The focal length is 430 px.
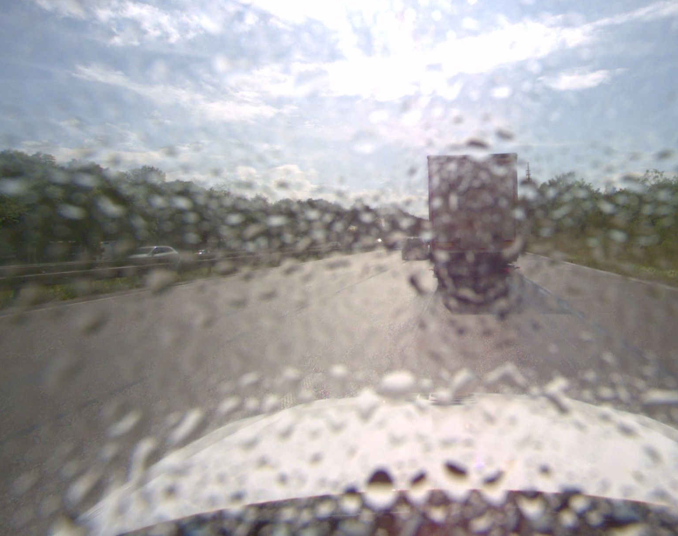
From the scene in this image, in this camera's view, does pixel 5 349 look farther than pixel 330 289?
No

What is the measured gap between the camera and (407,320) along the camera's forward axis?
25.8 feet

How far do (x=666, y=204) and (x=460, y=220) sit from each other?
82.8ft

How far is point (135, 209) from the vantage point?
55982mm

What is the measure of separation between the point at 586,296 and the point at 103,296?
42.9ft

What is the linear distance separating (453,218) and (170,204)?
62.3 m

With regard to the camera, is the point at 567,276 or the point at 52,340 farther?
the point at 567,276

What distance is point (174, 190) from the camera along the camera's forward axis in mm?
73422

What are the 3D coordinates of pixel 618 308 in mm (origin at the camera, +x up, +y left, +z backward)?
(-843, -5565, -7572)

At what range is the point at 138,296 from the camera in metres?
13.1

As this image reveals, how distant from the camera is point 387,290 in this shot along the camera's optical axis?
12.2m

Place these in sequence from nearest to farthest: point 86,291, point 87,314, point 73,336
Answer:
point 73,336 < point 87,314 < point 86,291

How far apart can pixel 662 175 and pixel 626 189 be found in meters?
8.84

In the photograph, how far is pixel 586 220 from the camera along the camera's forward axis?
1686 inches

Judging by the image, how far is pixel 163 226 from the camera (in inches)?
2599

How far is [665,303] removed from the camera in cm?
764

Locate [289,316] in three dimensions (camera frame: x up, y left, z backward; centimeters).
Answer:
(-90, 83, -872)

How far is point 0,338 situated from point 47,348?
133cm

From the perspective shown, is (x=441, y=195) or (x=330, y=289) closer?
(x=441, y=195)

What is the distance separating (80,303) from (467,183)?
33.8ft

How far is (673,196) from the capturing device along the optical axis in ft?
86.6

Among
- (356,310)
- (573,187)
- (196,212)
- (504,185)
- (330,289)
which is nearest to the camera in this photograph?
(356,310)

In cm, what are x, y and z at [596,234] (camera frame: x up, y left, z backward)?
(325, -2650, -3915)
